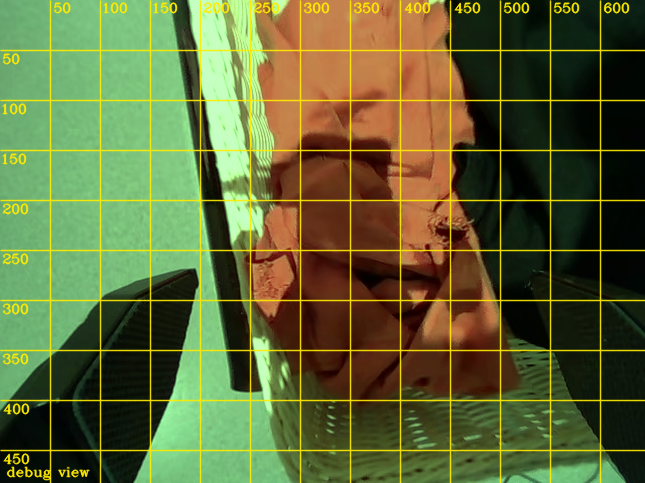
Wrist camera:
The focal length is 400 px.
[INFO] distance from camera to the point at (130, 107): 558mm
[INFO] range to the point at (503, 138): 212mm
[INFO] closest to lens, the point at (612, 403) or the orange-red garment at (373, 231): the point at (612, 403)
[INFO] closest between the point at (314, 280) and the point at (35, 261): the point at (314, 280)
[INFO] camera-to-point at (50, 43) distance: 563mm
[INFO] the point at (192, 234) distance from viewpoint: 562mm
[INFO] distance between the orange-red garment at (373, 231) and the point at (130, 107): 508mm
